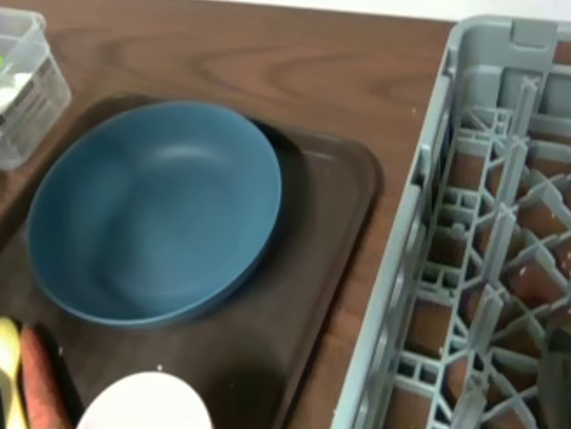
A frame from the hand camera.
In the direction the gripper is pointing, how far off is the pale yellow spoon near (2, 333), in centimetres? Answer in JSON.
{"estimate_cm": 26.7}
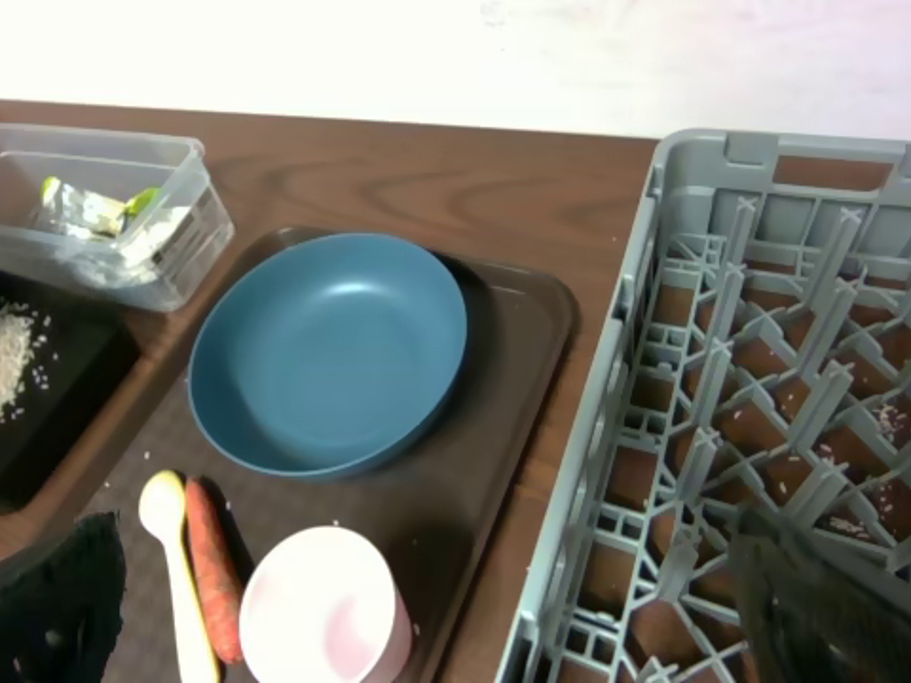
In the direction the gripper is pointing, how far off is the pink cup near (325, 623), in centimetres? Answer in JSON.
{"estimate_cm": 13.1}
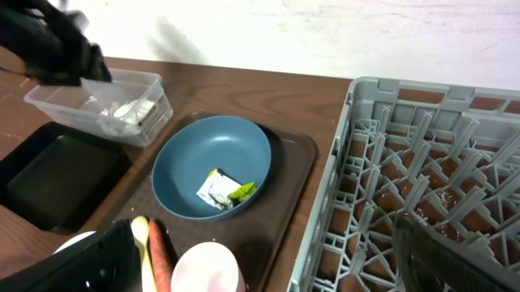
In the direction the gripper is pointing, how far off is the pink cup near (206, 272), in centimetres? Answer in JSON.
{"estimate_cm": 13.3}
